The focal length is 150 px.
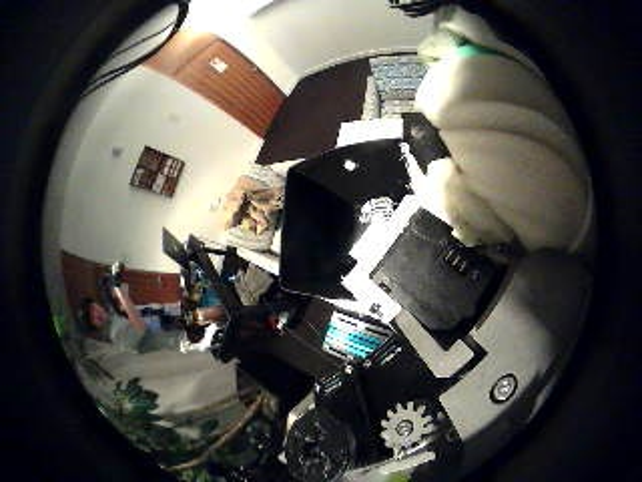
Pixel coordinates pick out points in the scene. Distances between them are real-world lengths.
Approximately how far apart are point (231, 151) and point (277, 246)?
215.8cm

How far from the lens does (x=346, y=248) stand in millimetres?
491

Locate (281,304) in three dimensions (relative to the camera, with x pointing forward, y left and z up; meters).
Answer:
(1.022, 0.268, -0.486)

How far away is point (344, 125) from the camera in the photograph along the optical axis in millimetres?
638

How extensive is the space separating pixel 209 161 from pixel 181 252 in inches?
72.00

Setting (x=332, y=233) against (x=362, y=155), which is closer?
(x=362, y=155)

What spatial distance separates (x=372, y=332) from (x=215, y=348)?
0.964 metres

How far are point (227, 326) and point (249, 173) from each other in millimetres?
1010

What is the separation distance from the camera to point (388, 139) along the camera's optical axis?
24.3 centimetres

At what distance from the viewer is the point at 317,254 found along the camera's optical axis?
38.3cm

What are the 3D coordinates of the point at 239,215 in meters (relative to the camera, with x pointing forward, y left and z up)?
(0.913, 0.518, 0.140)

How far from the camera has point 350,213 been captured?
0.533 m

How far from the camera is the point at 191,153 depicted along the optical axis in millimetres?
1617

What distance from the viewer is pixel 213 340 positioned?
60.1cm

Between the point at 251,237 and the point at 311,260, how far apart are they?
834 millimetres

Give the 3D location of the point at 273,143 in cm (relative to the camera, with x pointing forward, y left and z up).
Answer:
(223.8, 76.1, 158.6)

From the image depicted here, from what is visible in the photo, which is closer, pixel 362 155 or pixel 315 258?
pixel 362 155

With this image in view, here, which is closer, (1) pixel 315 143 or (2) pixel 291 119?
(1) pixel 315 143

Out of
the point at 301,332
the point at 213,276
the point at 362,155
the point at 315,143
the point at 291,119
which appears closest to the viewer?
the point at 362,155

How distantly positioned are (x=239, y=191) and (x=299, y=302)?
0.976m

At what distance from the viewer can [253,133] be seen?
7.646ft

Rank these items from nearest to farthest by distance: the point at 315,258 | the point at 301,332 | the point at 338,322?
the point at 315,258, the point at 338,322, the point at 301,332

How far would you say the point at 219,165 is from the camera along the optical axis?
205.1 cm
